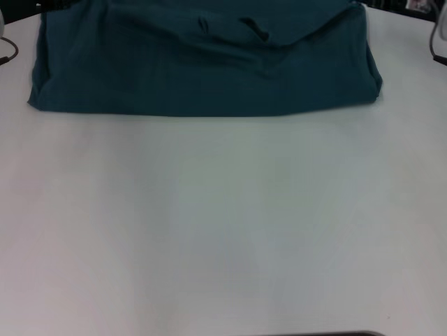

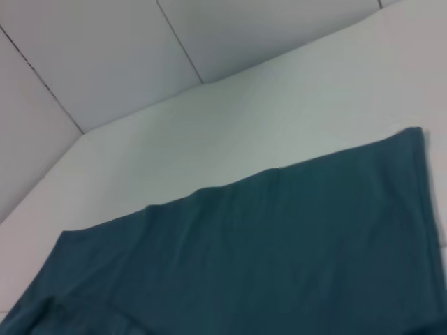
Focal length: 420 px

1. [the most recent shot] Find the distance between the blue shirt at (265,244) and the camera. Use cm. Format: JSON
{"result_cm": 42.1}
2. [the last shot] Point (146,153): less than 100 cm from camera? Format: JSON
{"result": true}
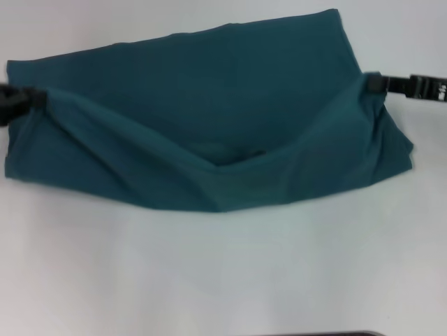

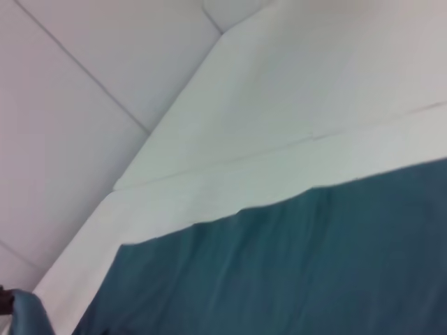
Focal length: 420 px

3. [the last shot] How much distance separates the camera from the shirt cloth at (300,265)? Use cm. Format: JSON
{"result_cm": 38.3}
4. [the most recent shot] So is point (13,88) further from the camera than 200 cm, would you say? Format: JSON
{"result": false}
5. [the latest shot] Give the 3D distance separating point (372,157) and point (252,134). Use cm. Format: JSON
{"result_cm": 25.0}
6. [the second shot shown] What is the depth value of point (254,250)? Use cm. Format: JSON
{"result_cm": 42.1}
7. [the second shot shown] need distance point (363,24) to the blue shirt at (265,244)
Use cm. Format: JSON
{"result_cm": 53.6}
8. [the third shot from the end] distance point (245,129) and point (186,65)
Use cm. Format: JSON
{"result_cm": 32.9}
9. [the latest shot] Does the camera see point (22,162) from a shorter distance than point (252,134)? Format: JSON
{"result": false}
